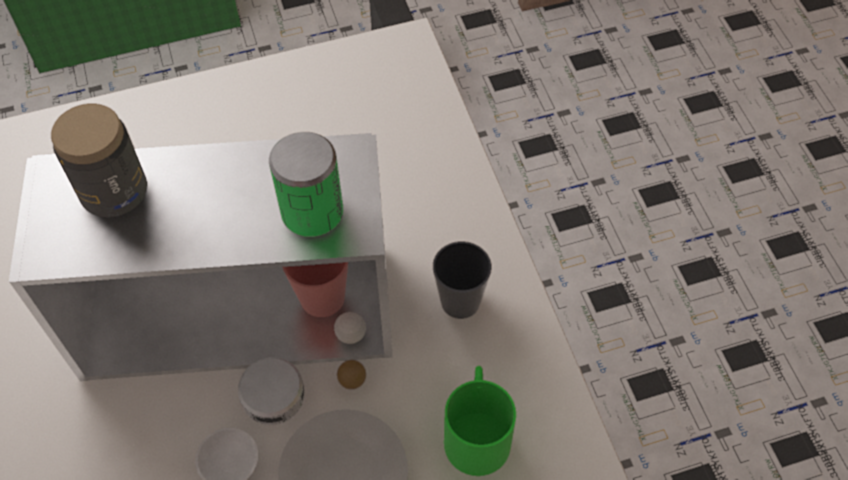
[INFO] distance from the ball at [350, 327] to the jar at [99, 159]: 0.42 m.
[INFO] distance camera to the spot at pixel [459, 64]: 2.91 m.
[INFO] more distant: the cup at [461, 274] or the jar at [99, 159]: The cup.
[INFO] the ball at [350, 327] vs the spot at pixel [675, 327] closest: The ball at [350, 327].
[INFO] depth of the spot at pixel [277, 337]: 1.41 m.
